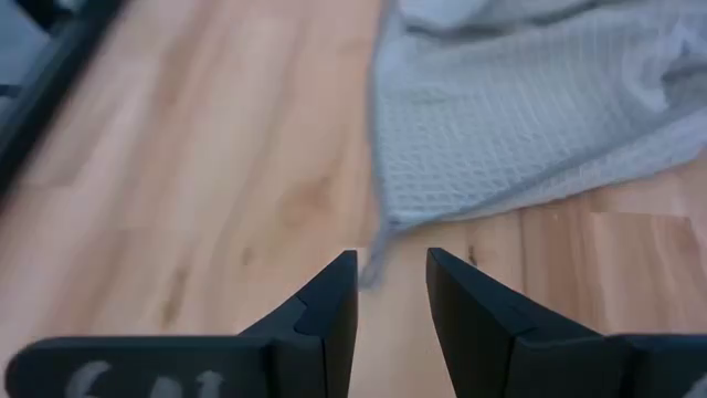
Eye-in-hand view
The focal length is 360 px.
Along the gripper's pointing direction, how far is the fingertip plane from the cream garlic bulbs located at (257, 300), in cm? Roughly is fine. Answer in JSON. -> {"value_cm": null}
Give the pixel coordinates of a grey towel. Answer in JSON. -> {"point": [530, 122]}
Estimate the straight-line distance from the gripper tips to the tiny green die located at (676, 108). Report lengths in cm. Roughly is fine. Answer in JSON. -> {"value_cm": null}
